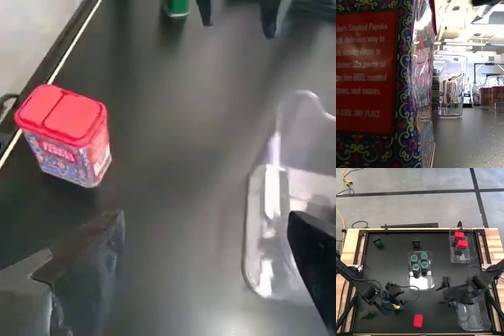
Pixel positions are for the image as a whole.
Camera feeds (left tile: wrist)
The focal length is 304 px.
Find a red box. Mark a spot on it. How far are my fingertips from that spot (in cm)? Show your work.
Where the fingertips would meet: at (208, 220), depth ~ 10.9 cm
Red box: at (64, 136), depth ~ 24.9 cm
Forward = object depth - fingertip depth = 24.9 - 10.9 = 14.0 cm
Right of the fingertips ~ -10.4 cm
Down from the fingertips ~ -4.6 cm
Total distance = sqrt(forward**2 + right**2 + down**2) = sqrt(14.0**2 + (-10.4)**2 + (-4.6)**2) = 18.0 cm
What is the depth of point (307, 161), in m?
0.344
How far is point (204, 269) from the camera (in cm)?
28.8
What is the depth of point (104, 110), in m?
0.265
